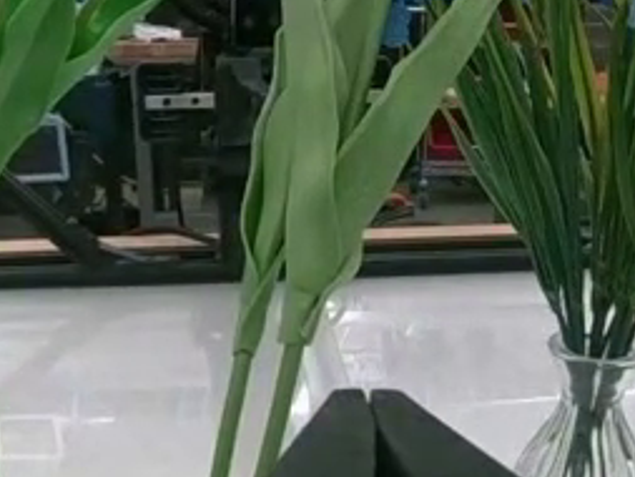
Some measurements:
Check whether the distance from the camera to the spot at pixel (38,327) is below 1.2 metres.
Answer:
yes
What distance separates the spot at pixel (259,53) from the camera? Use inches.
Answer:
23.2
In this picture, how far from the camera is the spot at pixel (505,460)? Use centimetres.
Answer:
45.1
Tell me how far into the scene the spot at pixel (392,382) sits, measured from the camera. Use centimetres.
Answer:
54.7
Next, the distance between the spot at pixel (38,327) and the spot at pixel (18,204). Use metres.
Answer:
0.139
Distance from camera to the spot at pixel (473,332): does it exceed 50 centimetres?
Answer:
yes
